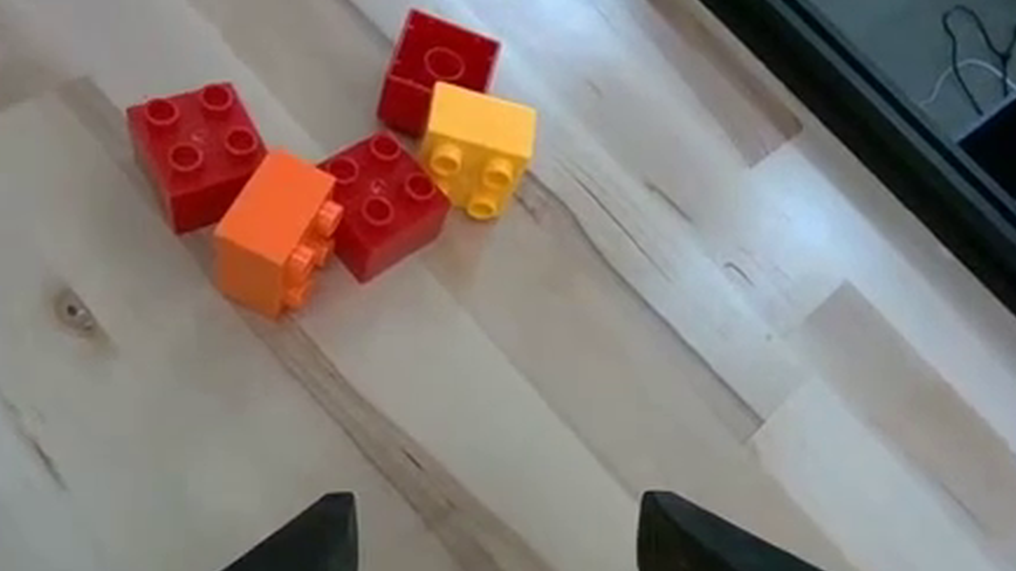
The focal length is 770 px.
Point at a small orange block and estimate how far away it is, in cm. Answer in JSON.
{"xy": [277, 228], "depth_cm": 19.6}
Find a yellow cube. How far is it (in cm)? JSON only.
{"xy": [481, 127], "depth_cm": 22.3}
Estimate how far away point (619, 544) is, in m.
0.222
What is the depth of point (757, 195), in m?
0.286
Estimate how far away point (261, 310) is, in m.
0.219
